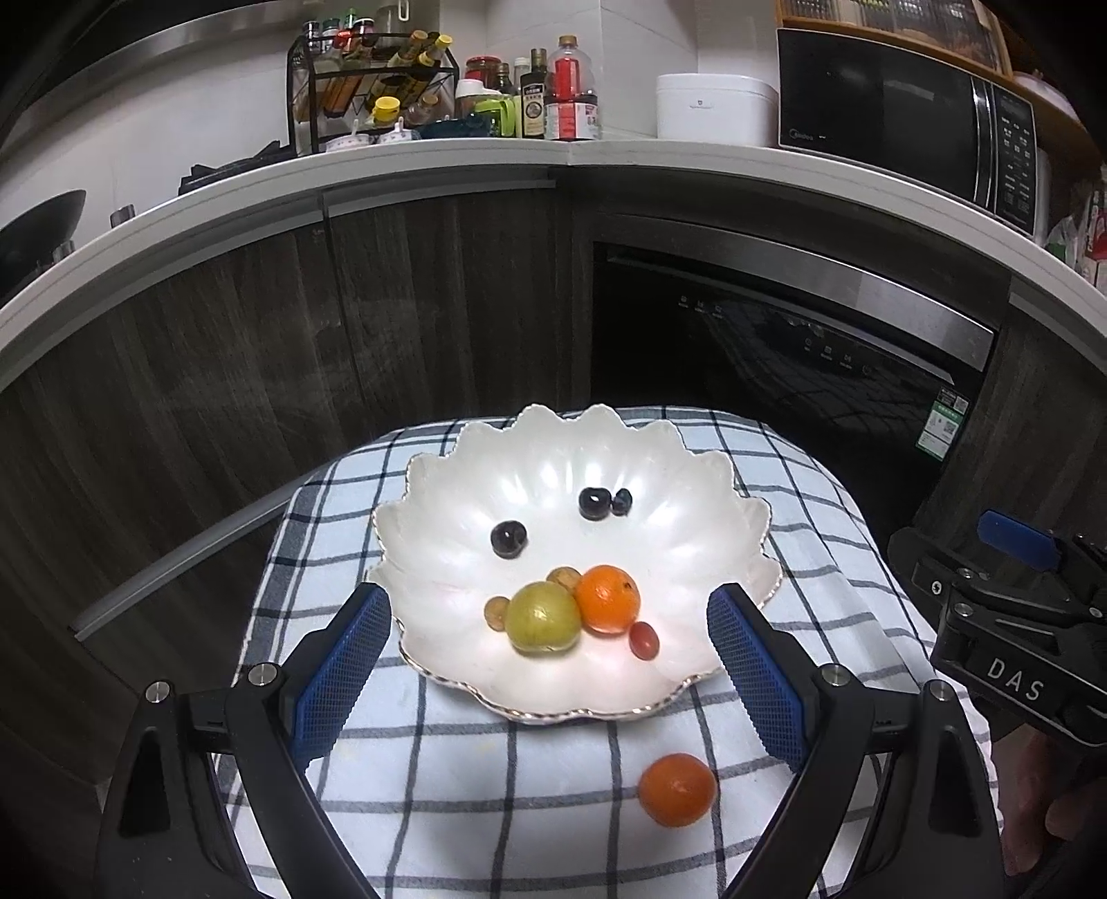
In the wrist camera image, does the checked cloth at [443, 797] need to be moved right or left to be at the small red tomato at [643, 638]?
right
Relative to the checked cloth at [443, 797], tell me if the scalloped white bowl at [690, 535] is right or left in the image.
right
Quick one: in the image, is the green fruit at [544, 616] down or up from the checked cloth at [443, 797]?
up
which direction in depth does the scalloped white bowl at [690, 535] travel to get to the checked cloth at [443, 797]: farther from the camera or closer to it?
closer
The location of the green fruit at [544, 616]: how do I move the small red tomato at [643, 638] there, using the camera's left/right, up/down and forward/back?
left: 0.066 meters, up: 0.023 meters, back: 0.015 meters
